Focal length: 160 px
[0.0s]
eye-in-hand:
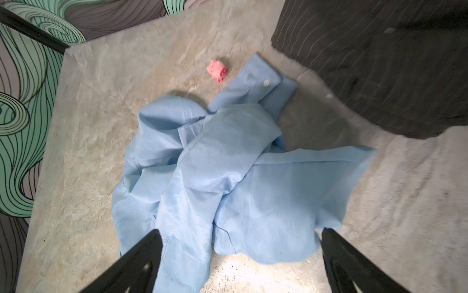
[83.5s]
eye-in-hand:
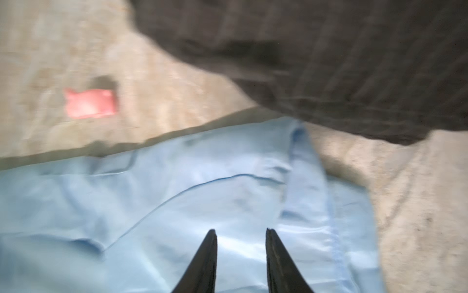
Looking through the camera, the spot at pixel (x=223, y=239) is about 15.2 cm away.
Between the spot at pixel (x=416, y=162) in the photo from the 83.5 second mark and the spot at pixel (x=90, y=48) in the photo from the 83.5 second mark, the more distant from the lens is the spot at pixel (x=90, y=48) in the photo from the 83.5 second mark.
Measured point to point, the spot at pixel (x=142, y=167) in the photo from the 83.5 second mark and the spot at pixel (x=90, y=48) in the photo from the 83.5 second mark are 15.1 cm apart.
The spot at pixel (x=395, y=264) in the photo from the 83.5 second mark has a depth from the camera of 14.7 cm.
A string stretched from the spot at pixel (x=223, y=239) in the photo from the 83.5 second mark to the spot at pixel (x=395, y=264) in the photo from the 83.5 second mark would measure 15.6 cm.
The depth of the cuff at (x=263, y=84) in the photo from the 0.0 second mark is 31.4 cm.
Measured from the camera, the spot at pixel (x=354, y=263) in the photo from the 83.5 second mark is 13.8 cm away.
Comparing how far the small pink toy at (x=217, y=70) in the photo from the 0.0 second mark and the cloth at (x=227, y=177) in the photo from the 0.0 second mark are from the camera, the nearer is the cloth.
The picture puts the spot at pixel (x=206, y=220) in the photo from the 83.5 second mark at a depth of 15.2 cm.
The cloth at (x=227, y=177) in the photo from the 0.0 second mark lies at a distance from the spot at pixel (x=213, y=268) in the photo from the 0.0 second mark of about 20.9 cm.
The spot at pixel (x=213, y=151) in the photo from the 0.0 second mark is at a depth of 18.7 cm.
